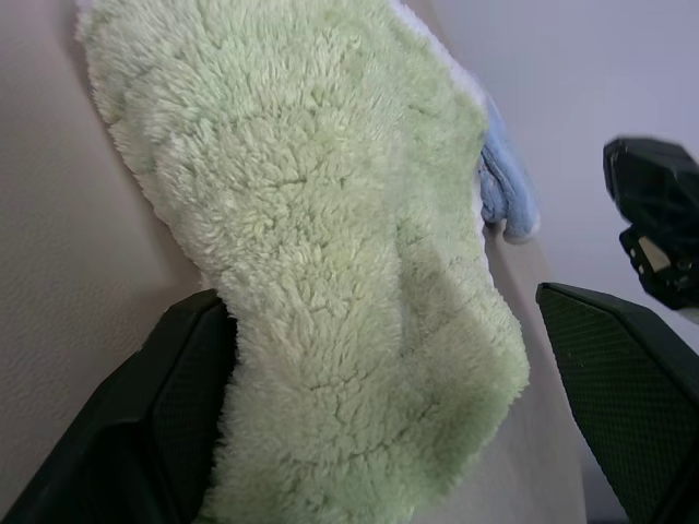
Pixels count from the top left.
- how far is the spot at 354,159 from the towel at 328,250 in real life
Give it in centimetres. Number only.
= 2.1
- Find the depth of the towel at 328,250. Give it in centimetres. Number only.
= 8.1
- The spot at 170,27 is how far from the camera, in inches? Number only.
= 3.3
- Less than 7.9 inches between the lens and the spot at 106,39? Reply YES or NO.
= YES
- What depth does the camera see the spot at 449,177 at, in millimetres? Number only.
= 145
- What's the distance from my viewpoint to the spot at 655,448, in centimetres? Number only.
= 6.4
